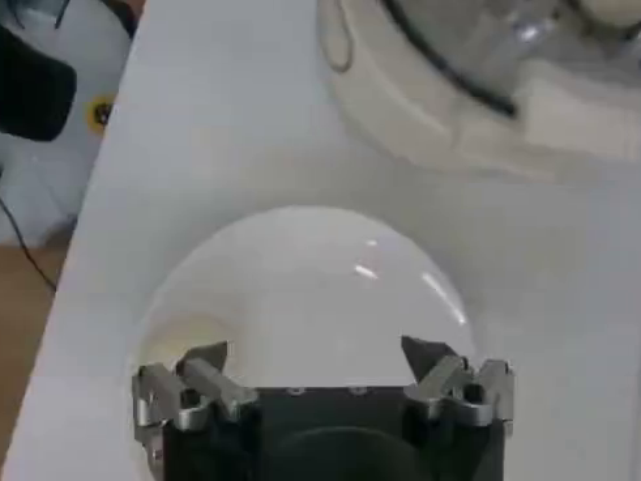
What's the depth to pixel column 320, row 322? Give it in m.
The depth is 0.389 m.

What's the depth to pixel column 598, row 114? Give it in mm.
It's about 254 mm away.

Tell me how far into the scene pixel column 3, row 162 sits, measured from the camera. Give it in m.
Maybe 0.807 m.

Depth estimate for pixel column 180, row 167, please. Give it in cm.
Close to 38.2 cm.

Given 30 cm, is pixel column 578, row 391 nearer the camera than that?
No.

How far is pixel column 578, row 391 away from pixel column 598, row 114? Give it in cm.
My estimate is 32.5 cm.

